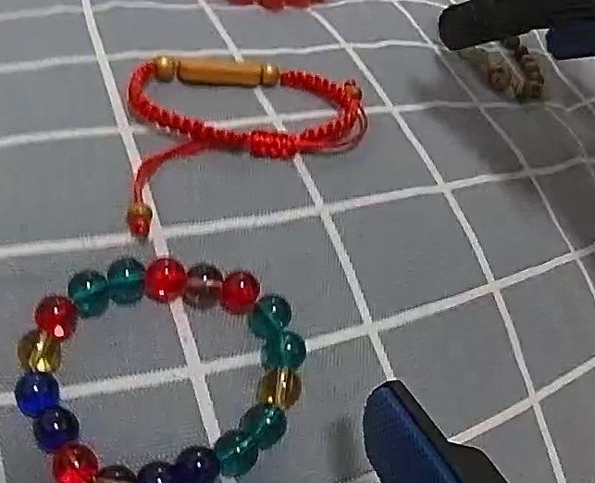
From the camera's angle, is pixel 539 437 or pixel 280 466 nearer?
pixel 280 466

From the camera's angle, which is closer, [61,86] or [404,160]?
[61,86]

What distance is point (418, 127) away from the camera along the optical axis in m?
0.206

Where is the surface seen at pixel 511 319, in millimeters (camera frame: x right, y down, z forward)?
(70, 24, 172)

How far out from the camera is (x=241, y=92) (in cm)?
18.7

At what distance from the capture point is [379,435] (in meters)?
0.115

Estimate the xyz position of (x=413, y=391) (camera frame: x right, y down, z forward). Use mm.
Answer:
(32, 39, 147)

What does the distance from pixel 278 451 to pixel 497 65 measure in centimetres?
20.5

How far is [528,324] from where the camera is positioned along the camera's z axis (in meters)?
0.174

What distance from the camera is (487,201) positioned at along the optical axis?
196 millimetres

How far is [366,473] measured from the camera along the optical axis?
0.131m

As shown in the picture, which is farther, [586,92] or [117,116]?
[586,92]

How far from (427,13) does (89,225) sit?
20.8 centimetres

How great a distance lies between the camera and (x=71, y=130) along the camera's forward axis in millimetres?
154

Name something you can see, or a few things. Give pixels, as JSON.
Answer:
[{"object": "wooden bracelet", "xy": [504, 74]}]

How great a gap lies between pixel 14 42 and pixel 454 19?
0.595 ft

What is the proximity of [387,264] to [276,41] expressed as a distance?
0.103 m

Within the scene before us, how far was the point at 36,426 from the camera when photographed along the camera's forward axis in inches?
4.24
